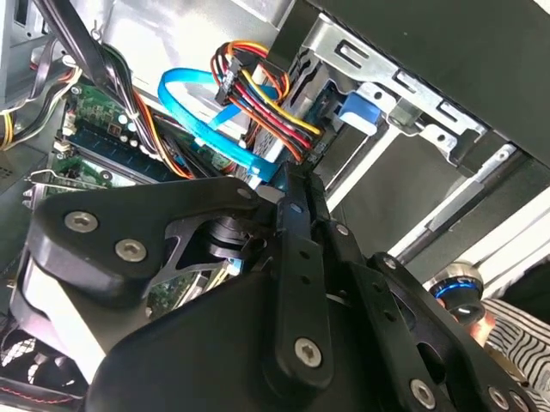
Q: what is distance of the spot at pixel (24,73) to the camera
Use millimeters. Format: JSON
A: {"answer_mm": 214}
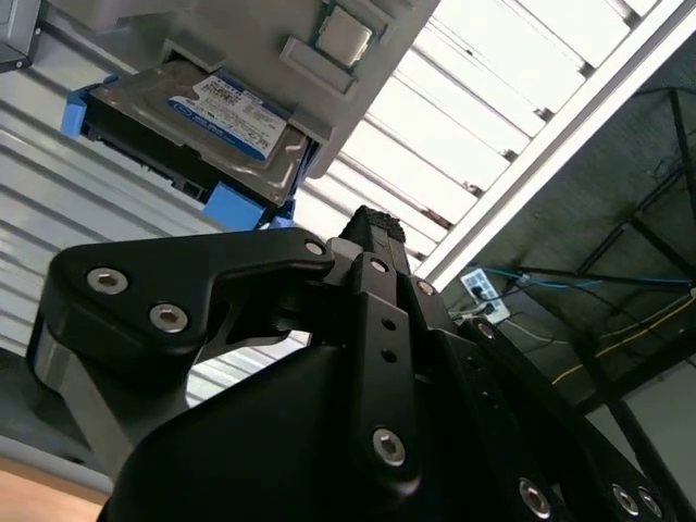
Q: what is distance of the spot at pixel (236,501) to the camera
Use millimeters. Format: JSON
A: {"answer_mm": 54}
